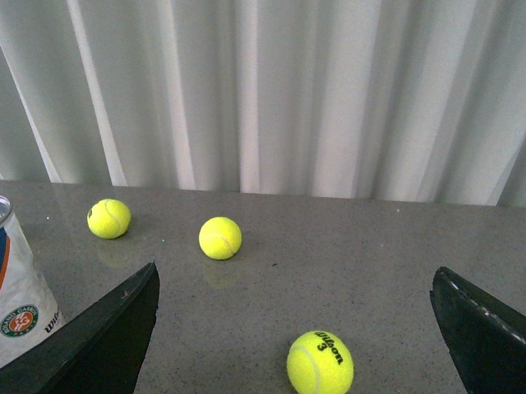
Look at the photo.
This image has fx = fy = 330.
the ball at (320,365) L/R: right
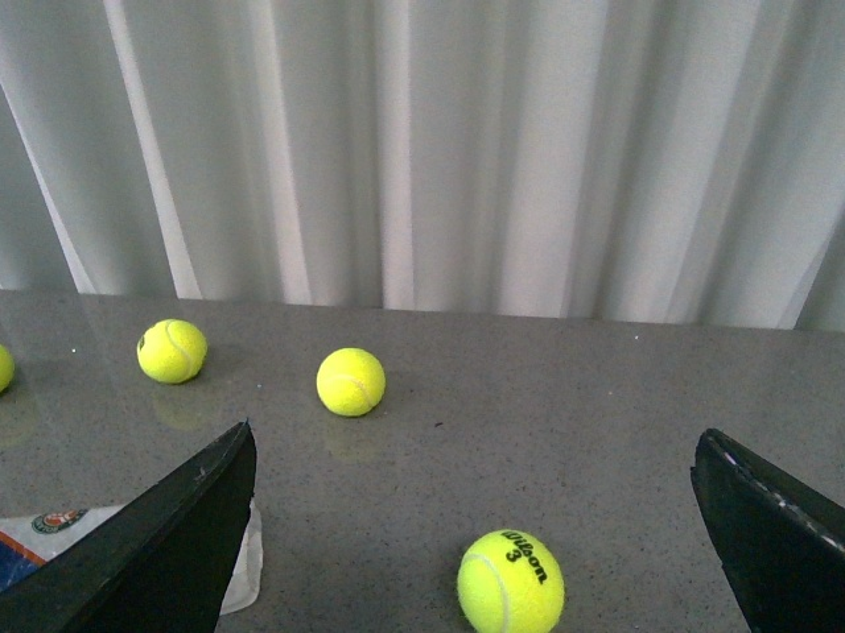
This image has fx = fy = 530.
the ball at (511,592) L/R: right
